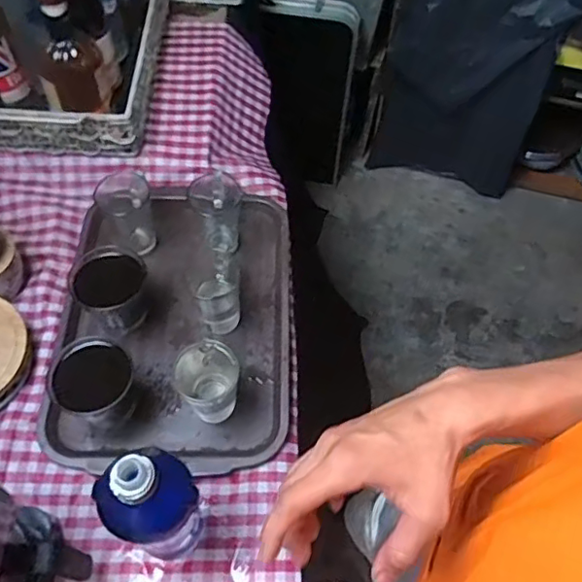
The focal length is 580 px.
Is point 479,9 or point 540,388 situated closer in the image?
point 540,388

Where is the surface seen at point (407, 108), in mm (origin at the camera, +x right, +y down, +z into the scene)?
(328, -513, 1610)

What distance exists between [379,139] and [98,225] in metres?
1.078

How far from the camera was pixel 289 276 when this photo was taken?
834 millimetres

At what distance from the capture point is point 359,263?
1.617 meters

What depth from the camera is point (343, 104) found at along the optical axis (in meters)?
1.587

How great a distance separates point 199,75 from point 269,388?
0.552 meters

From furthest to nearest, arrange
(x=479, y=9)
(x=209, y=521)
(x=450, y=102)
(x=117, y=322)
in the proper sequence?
1. (x=450, y=102)
2. (x=479, y=9)
3. (x=117, y=322)
4. (x=209, y=521)

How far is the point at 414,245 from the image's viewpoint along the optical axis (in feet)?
5.530

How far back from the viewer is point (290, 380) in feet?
2.505

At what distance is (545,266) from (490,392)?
141.7cm

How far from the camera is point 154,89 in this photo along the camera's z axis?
966 millimetres

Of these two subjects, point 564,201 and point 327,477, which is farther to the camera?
point 564,201

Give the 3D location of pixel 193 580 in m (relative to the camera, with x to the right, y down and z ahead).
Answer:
(-0.105, 0.314, 0.640)

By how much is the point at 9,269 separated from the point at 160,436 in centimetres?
29.6

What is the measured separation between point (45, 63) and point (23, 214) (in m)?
0.222

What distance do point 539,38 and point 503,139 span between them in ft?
1.150

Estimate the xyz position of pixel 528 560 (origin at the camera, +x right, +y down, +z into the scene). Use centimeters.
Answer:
(12.6, 14.3, 30.8)

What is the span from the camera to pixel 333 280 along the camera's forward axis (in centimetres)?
157.2

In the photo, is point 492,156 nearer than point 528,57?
No

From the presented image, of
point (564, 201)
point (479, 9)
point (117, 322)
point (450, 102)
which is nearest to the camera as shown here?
point (117, 322)

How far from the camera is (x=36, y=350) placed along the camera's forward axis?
0.756m

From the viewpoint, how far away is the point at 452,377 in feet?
1.242
